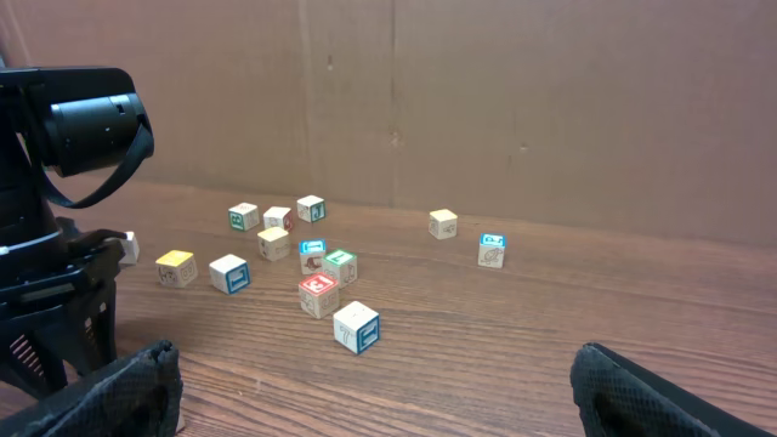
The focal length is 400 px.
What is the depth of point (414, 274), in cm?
47.2
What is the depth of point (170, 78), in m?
0.69
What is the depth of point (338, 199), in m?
0.69
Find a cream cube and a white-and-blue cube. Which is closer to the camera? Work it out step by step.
Cream cube: at (357, 321), depth ≈ 35.1 cm
White-and-blue cube: at (231, 273), depth ≈ 43.3 cm
Compare the depths: 35.1 < 43.3
Closer to the camera: cream cube
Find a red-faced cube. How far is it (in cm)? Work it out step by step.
Position in the image: (319, 289)
Edges: (317, 273), (320, 317)
Apparent span = √((320 - 317)² + (317 - 273)²) = 44 px
Actual span ≈ 4.5 cm
Distance = focal length × actual span / apparent span = 400 × 4.5 / 44 = 40.9 cm
